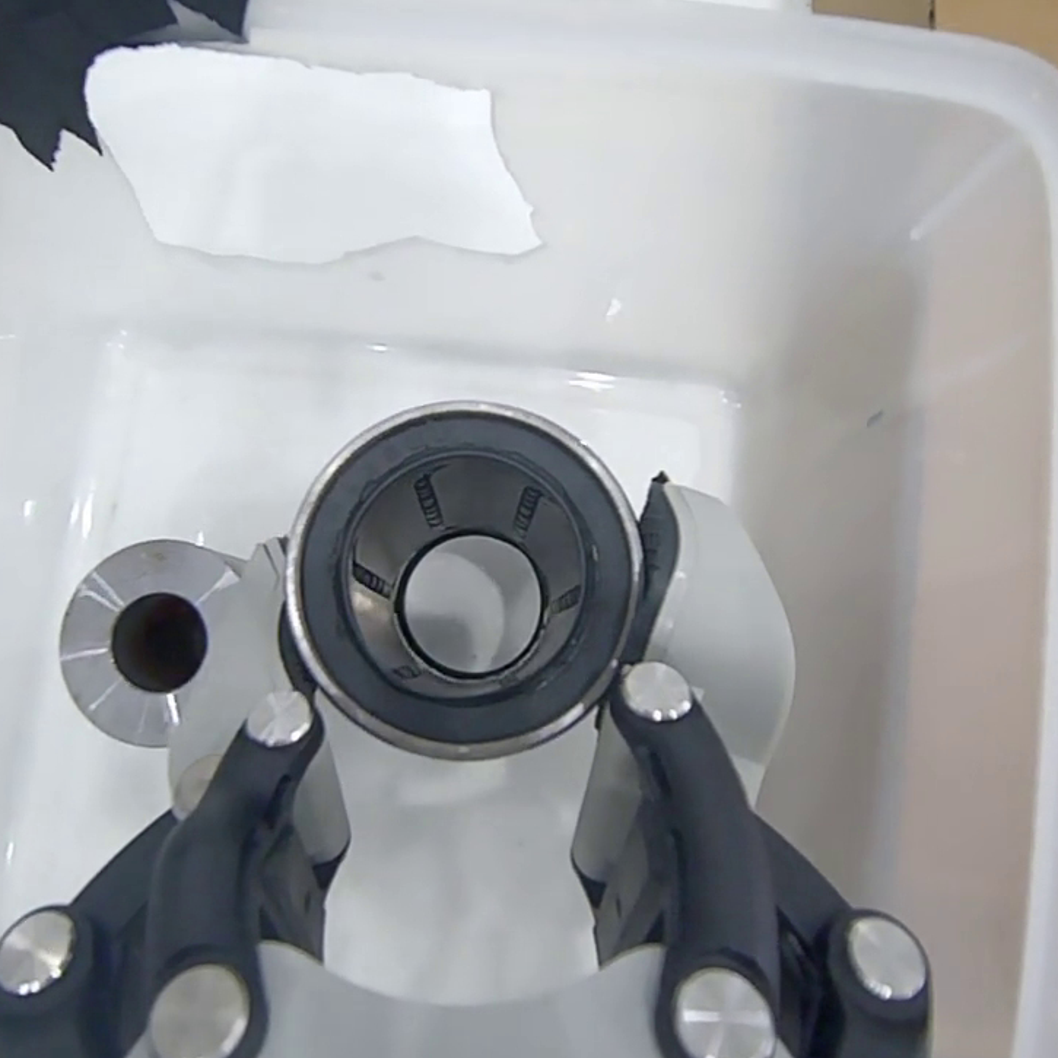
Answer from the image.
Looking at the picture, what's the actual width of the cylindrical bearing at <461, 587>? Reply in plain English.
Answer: Roughly 2.0 inches.
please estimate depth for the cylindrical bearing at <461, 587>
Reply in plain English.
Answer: 6.7 inches, roughly.
